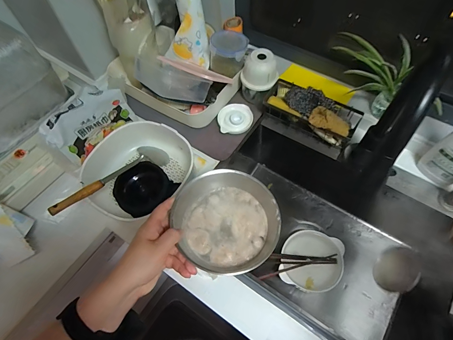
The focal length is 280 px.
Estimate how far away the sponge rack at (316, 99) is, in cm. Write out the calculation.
Edge pixels: (272, 90), (353, 133)
Physical span ≈ 23.6 cm
Span in the image = √((353 − 272)² + (133 − 90)²) = 92 px
Distance from the camera = focal length × physical span / span in the image = 280 × 23.6 / 92 = 71.8 cm
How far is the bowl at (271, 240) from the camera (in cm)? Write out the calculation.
Edge pixels: (169, 222), (281, 222)
Physical span ≈ 18.0 cm
Span in the image = 281 − 169 = 112 px
Distance from the camera = focal length × physical span / span in the image = 280 × 18.0 / 112 = 45.0 cm
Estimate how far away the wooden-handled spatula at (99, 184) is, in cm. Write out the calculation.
Edge pixels: (47, 209), (168, 154)
Physical span ≈ 29.7 cm
Span in the image = √((168 − 47)² + (209 − 154)²) = 133 px
Distance from the camera = focal length × physical span / span in the image = 280 × 29.7 / 133 = 62.5 cm
